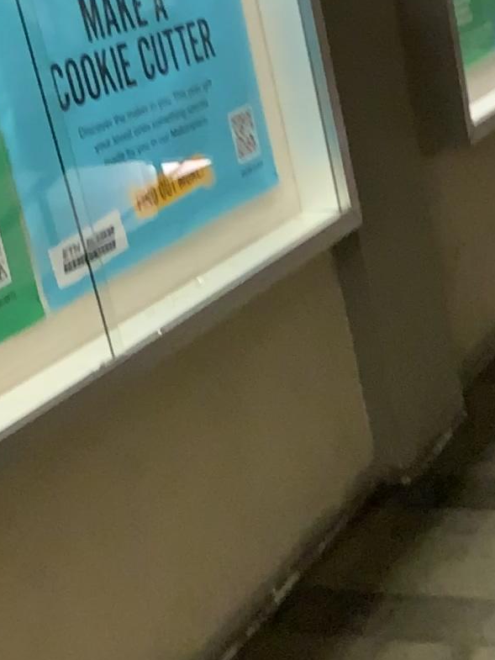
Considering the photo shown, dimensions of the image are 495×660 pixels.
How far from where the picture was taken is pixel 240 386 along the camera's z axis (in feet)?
9.40

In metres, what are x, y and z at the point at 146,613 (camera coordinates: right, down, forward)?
(-0.19, 0.54, 2.57)

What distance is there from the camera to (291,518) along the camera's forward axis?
3048mm

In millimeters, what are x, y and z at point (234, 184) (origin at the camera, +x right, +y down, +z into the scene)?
(-26, -306, 2824)

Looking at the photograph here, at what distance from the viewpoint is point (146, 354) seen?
8.10 ft

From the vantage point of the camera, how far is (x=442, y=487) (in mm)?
3341

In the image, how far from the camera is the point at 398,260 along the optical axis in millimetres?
3357

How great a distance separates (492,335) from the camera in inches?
161

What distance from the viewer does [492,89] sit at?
13.3ft

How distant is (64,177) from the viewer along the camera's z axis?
236 centimetres

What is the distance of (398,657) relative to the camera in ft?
8.68

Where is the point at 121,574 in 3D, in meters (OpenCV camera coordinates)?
(-0.23, 0.46, 2.51)
